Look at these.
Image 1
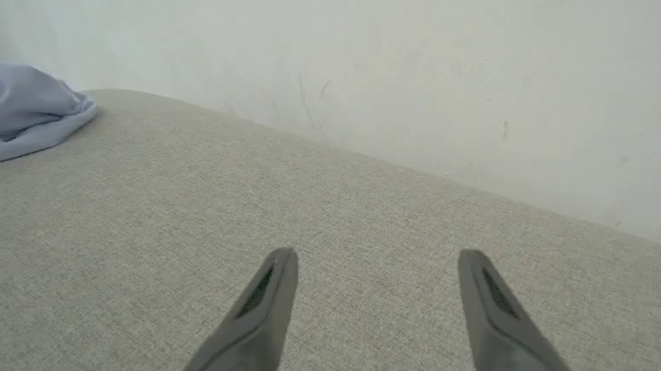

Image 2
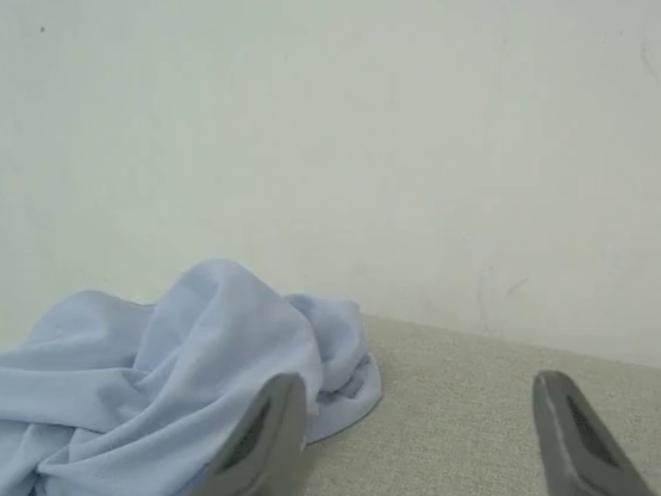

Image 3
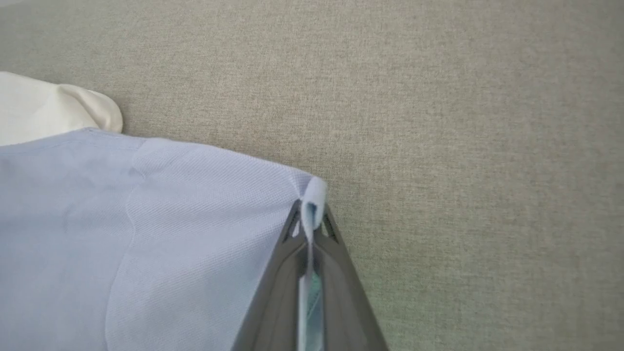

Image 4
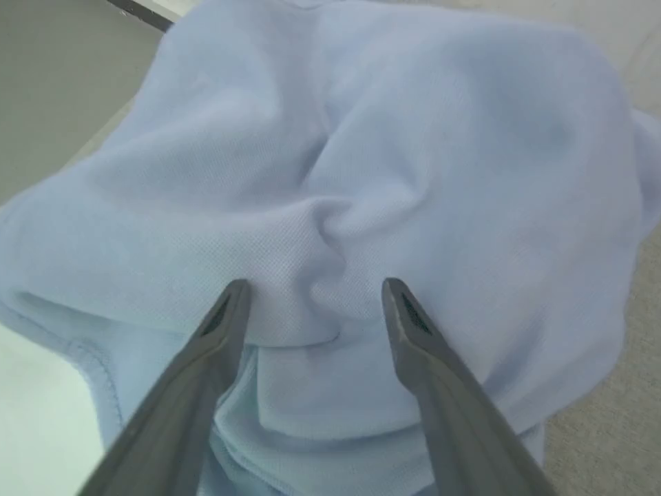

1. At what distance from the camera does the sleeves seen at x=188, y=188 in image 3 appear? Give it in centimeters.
around 13.4 centimetres
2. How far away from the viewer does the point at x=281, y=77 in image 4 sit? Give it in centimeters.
around 14.5 centimetres
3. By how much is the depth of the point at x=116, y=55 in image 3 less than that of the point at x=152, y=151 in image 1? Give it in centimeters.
15.0 centimetres
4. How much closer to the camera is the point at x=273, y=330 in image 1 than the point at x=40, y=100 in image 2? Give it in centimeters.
69.6 centimetres
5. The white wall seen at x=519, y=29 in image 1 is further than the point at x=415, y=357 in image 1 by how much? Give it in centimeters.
around 18.2 centimetres
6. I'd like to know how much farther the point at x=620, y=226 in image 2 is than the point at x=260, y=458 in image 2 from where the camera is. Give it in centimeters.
around 45.9 centimetres
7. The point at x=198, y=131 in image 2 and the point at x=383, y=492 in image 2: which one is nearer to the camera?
the point at x=383, y=492 in image 2
